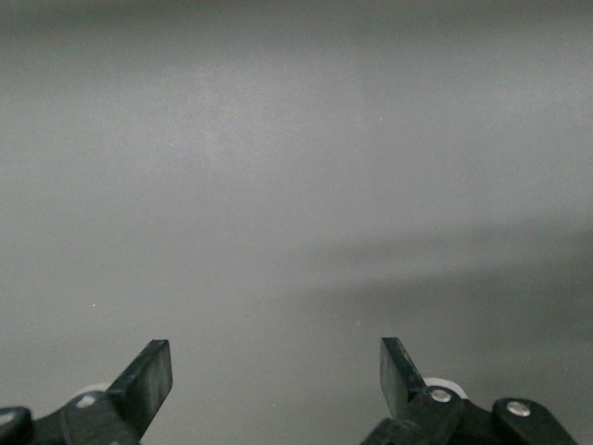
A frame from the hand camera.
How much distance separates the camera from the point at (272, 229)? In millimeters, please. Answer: 511
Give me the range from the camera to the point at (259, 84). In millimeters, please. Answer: 484
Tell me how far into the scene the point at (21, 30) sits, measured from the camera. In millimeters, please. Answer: 476
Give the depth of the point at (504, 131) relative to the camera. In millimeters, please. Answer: 490
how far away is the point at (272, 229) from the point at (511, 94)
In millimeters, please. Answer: 375
